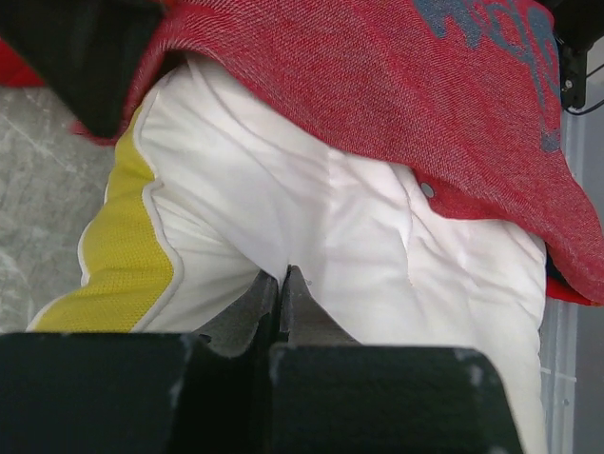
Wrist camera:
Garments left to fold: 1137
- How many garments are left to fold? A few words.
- 1137 garments
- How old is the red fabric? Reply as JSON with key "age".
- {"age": "can't tell from the photo"}
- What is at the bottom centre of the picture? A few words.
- Black gripper jaws
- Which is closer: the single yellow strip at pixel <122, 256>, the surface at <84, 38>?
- the single yellow strip at pixel <122, 256>
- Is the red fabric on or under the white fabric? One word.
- On
